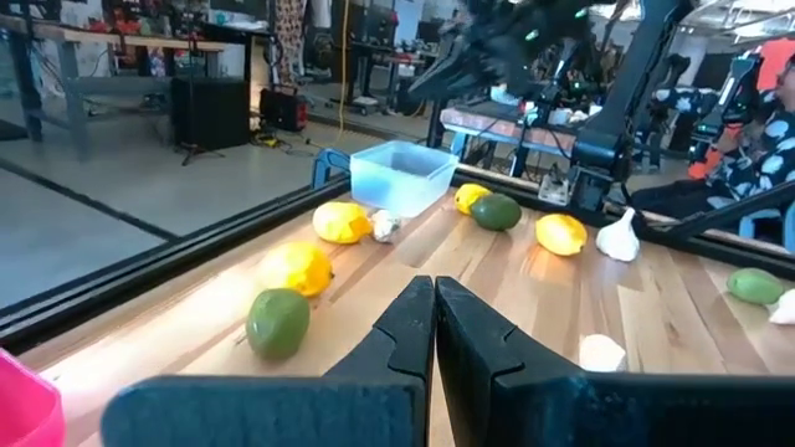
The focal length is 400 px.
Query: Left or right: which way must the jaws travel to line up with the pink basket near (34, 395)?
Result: Left.
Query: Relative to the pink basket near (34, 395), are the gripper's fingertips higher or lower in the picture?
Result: In the picture, the gripper's fingertips appear higher than the pink basket near (34, 395).
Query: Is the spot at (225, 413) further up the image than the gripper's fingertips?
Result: No.
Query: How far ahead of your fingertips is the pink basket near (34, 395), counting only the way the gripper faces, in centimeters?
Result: Looks like 4.8 cm.
